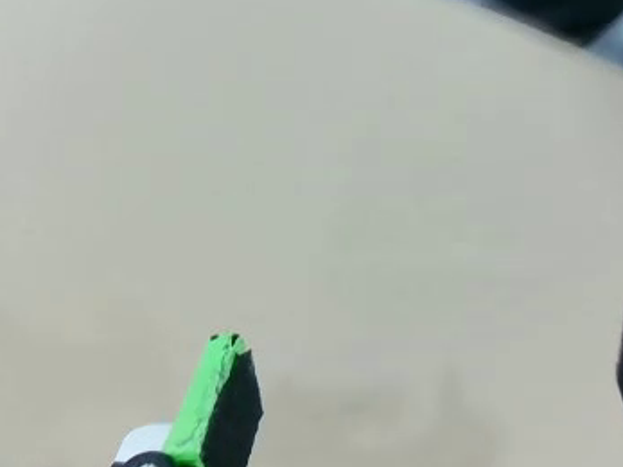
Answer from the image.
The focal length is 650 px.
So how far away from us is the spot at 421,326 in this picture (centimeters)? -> Its depth is about 41.3 centimeters.
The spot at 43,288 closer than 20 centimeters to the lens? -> no
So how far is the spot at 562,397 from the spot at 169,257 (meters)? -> About 0.273 meters.
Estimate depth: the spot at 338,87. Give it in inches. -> Its depth is about 18.4 inches.
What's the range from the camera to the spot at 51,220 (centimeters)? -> About 42.5 centimeters.
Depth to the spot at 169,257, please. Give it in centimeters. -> Roughly 42.0 centimeters from the viewpoint.
